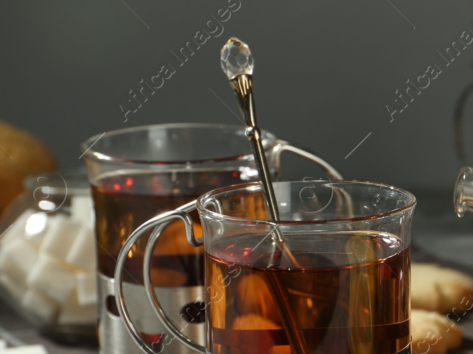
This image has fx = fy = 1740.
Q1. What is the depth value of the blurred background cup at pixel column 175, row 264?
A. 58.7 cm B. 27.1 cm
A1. A

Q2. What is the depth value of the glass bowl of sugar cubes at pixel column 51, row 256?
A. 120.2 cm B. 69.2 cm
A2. B

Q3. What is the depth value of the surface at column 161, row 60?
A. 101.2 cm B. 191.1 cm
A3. A

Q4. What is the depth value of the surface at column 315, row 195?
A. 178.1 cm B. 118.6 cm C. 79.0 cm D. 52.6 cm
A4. D

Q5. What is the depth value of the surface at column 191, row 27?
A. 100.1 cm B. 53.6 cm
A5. A

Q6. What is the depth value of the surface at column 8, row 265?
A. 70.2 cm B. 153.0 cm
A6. A

